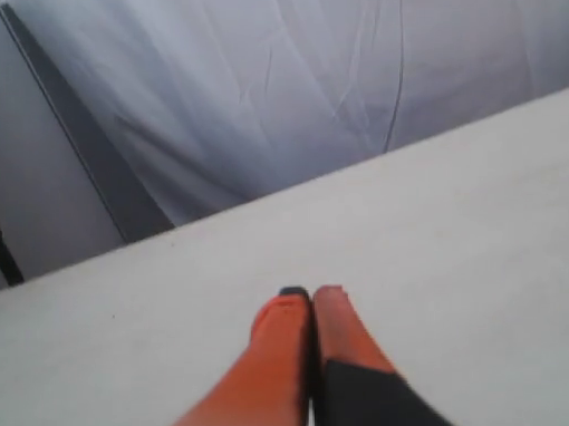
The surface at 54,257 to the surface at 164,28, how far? approx 43 cm
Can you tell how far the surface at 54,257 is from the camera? It's about 93 cm away.
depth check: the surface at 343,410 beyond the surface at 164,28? No
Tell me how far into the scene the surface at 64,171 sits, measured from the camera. About 88 cm from the camera.
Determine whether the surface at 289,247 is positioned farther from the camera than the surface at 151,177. No
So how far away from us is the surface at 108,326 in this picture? The surface at 108,326 sits about 56 cm away.
